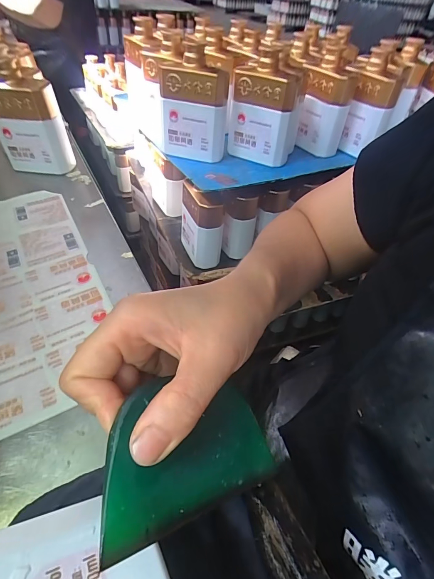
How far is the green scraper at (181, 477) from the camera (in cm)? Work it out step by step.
Edges: (99, 565), (276, 463)
Real size ≈ 9.5 cm
Apparent size = sqrt((276 - 99)^2 + (565 - 463)^2) = 204 px
Focal length ≈ 330 px
Distance = focal length * real size / apparent size = 330 * 9.5 / 204 = 15.4 cm
